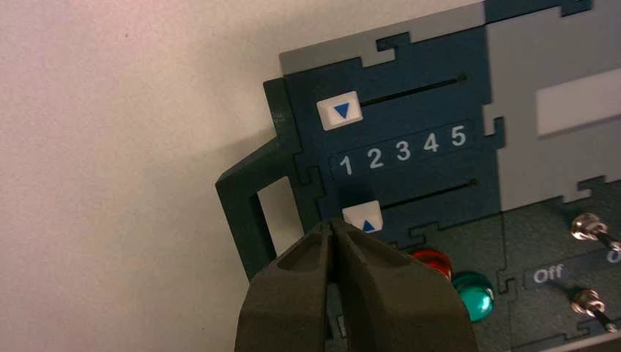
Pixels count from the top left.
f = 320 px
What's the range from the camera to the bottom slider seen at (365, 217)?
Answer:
16.1 cm
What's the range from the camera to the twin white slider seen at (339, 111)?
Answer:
13.8 cm
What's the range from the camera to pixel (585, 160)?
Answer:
17.3 cm
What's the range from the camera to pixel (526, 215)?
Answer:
17.8 cm
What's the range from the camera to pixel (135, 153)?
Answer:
23.5 cm
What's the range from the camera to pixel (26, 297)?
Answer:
25.9 cm
